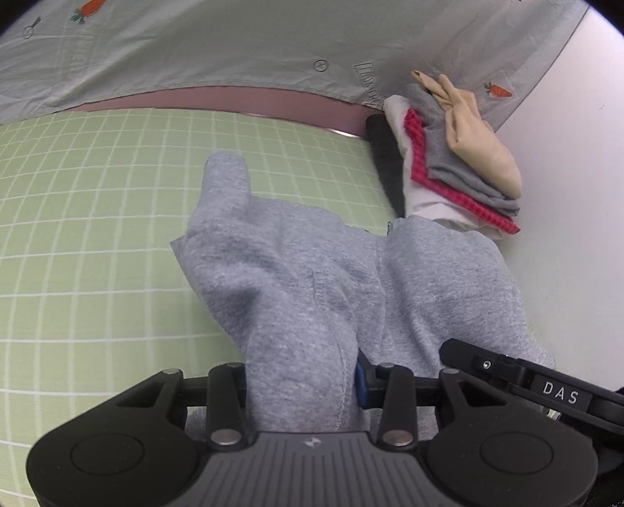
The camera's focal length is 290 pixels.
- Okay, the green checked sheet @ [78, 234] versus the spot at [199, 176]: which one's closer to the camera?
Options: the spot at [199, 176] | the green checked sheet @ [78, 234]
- the green checked sheet @ [78, 234]
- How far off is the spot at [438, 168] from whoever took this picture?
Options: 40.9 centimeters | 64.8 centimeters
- 40.9 centimeters
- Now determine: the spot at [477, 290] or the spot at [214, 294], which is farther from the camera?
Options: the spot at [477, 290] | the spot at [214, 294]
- the spot at [477, 290]
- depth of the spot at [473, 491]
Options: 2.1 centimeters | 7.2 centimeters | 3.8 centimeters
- 3.8 centimeters
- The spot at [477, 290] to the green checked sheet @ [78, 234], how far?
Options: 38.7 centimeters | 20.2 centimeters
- 38.7 centimeters
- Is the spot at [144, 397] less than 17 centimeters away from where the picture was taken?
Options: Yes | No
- Yes
